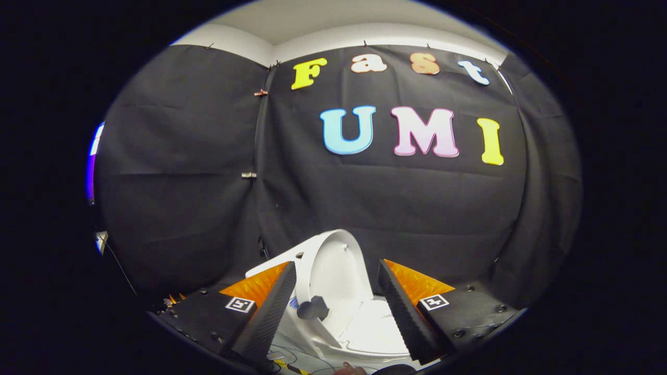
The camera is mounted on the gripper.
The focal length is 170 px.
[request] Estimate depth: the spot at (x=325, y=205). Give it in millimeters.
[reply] That's 1011 millimeters.
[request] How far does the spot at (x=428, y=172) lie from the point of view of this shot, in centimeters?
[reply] Its depth is about 79.0 centimeters.
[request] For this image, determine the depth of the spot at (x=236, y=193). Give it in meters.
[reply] The camera is 1.049 meters from the spot at (x=236, y=193).
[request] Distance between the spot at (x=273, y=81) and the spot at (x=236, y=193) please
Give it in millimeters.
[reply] I get 1243 millimeters.
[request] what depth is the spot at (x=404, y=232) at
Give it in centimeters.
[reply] The spot at (x=404, y=232) sits about 86.4 centimeters away.
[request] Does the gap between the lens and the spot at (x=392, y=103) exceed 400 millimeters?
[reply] Yep.
